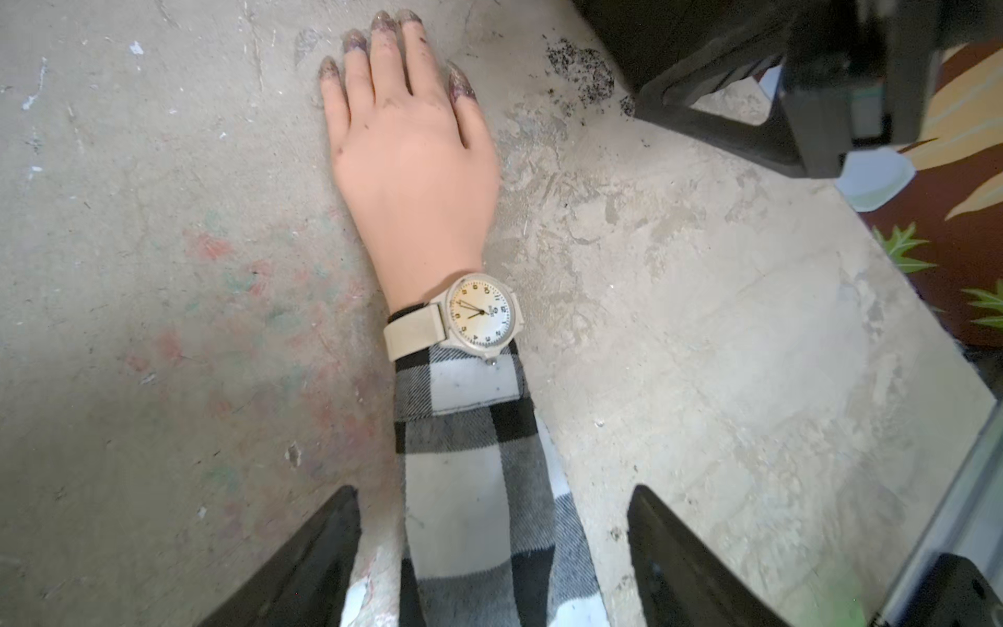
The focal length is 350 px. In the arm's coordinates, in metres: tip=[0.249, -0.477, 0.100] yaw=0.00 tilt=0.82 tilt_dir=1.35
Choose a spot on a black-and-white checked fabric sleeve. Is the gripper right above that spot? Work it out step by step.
Black-and-white checked fabric sleeve: pixel (496, 565)
Spot straight below the gripper: (475, 488)
Error right in the picture ~ 0.009 m
Error up in the picture ~ -0.025 m
Picture right, in the arm's axes = (cos(yaw), sin(yaw)) = (cos(0.00), sin(0.00)) = (1.000, 0.000)
Picture up, in the arm's axes = (-sin(yaw), cos(yaw)) = (0.000, 1.000)
Move = error right * picture right + error up * picture up = 0.009 * (1.000, 0.000) + (-0.025) * (0.000, 1.000) = (0.009, -0.025) m
New position = tip + move = (0.249, -0.477) + (0.009, -0.025) = (0.258, -0.502) m
Length of the move = sqrt(0.009**2 + (-0.025)**2) = 0.027 m
Lined up (within 0.02 m)? 0.027 >= 0.02, so no
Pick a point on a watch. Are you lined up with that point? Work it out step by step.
Watch: pixel (471, 318)
Spot straight below the gripper: (475, 488)
Error right in the picture ~ -0.004 m
Error up in the picture ~ 0.059 m
Picture right, in the arm's axes = (cos(yaw), sin(yaw)) = (cos(0.00), sin(0.00)) = (1.000, 0.000)
Picture up, in the arm's axes = (-sin(yaw), cos(yaw)) = (0.000, 1.000)
Move = error right * picture right + error up * picture up = -0.004 * (1.000, 0.000) + 0.059 * (0.000, 1.000) = (-0.004, 0.059) m
New position = tip + move = (0.249, -0.477) + (-0.004, 0.059) = (0.245, -0.418) m
Length of the move = sqrt((-0.004)**2 + 0.059**2) = 0.059 m
Lined up (within 0.02 m)? 0.059 >= 0.02, so no
